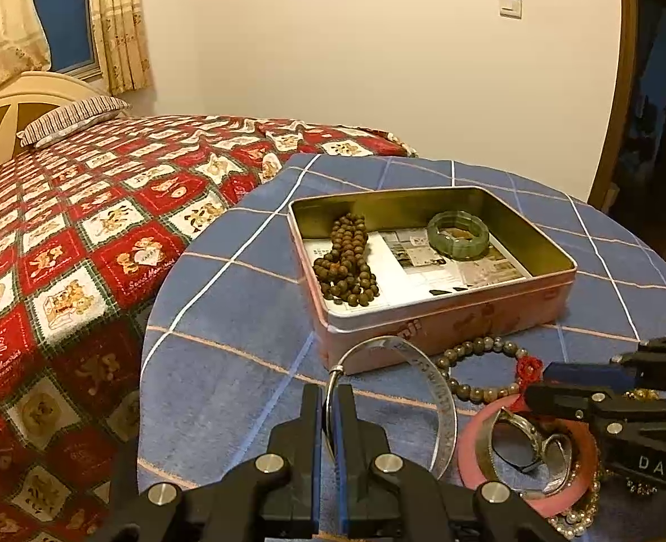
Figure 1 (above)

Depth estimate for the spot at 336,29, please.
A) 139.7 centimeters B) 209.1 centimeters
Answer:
A
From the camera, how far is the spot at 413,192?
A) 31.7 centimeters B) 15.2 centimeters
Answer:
A
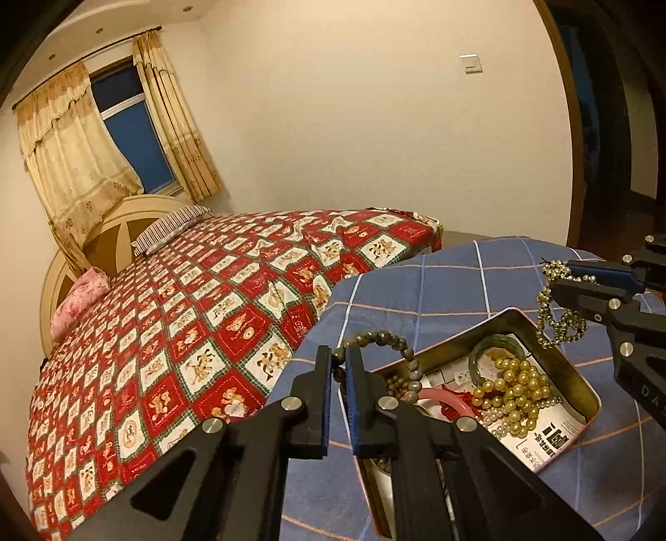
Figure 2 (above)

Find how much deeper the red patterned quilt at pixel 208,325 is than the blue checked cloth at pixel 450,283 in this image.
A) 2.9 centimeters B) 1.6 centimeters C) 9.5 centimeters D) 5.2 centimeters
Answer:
C
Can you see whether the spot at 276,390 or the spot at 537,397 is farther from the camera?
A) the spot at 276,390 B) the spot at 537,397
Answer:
A
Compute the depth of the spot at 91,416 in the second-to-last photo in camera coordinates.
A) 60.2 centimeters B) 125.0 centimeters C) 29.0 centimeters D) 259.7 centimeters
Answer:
C
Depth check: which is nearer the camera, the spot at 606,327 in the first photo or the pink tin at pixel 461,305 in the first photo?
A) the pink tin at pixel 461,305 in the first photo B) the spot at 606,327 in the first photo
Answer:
A
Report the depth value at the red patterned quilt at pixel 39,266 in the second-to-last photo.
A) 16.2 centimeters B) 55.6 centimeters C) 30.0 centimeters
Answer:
C
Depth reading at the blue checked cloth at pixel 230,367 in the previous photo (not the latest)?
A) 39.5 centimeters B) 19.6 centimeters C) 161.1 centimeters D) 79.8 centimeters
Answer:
B
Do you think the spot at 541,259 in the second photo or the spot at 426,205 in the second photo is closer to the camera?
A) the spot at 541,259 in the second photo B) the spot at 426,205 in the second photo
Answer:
A
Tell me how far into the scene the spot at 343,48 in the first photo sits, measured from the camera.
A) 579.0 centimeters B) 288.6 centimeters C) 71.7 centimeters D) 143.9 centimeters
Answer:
D
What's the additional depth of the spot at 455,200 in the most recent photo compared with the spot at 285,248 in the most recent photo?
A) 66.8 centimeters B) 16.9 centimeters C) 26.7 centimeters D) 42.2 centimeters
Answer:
A
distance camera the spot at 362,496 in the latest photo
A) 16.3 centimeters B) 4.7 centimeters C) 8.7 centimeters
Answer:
A
